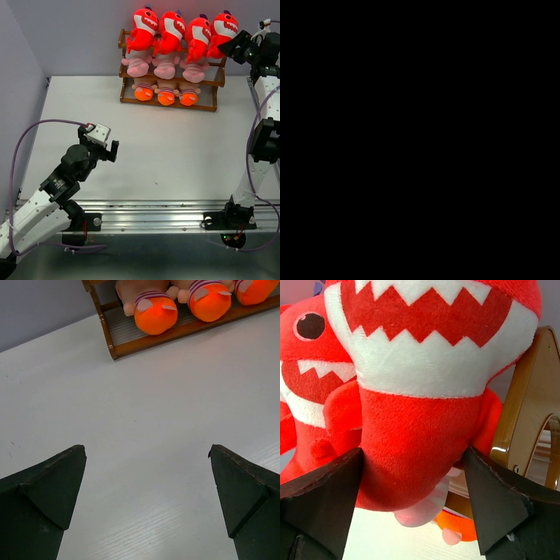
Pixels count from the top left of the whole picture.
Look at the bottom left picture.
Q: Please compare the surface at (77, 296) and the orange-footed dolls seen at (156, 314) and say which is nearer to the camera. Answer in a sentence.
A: The orange-footed dolls seen at (156, 314) are in front.
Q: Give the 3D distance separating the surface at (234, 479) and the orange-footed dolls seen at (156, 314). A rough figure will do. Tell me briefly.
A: Looks like 42 centimeters.
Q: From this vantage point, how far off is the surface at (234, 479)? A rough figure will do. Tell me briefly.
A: Approximately 10 centimeters.
